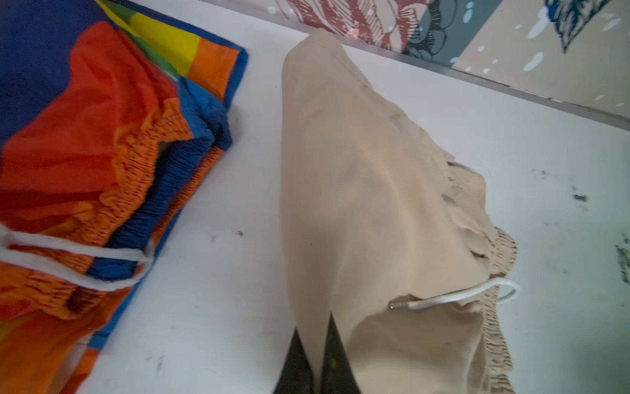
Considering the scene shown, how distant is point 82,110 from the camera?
6.56 inches

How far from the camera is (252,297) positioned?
0.655 feet

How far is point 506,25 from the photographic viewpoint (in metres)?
0.306

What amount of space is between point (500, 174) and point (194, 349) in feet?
1.288

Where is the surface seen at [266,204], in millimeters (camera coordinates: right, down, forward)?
(-48, 12, 225)

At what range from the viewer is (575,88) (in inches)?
14.78

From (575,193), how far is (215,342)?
487 mm

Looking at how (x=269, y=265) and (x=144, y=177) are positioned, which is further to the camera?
(x=269, y=265)

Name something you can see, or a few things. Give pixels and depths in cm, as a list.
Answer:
- rainbow-striped shorts [85,136]: 16.7 cm

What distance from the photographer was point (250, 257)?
20.8 cm

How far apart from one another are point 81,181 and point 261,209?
14.2 centimetres

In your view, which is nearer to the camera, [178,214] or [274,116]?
[178,214]

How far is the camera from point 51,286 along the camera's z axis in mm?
140

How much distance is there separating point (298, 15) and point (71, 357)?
1.347 feet

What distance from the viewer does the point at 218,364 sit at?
7.14 inches

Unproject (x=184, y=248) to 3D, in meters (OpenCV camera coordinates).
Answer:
(-0.117, 0.048, 0.200)

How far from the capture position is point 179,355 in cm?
17.8
